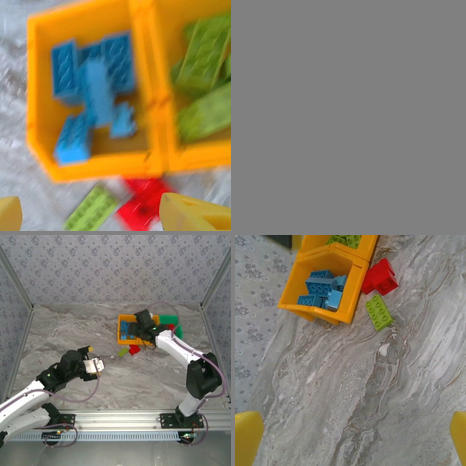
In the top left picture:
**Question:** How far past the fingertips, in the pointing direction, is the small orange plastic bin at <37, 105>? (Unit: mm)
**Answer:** 123 millimetres.

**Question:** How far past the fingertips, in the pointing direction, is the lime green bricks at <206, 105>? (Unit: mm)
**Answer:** 110 millimetres.

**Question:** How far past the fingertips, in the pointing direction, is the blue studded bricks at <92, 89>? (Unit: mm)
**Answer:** 126 millimetres.

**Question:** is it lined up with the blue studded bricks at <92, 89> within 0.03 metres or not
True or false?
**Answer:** true

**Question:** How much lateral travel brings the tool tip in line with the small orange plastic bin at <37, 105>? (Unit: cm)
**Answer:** 5.0 centimetres left.

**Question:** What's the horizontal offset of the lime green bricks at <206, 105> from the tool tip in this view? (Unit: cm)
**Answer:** Looks like 10.9 centimetres right.

